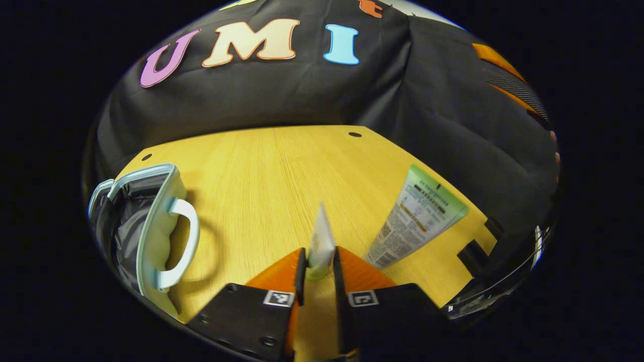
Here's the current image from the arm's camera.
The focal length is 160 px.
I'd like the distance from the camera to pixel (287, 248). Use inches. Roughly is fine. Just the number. 7
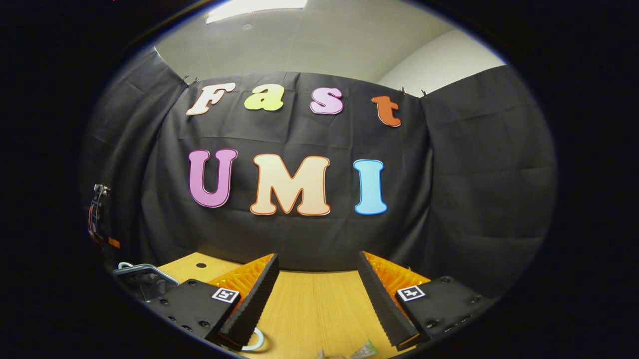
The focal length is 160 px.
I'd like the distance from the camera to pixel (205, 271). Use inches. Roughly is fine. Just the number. 19
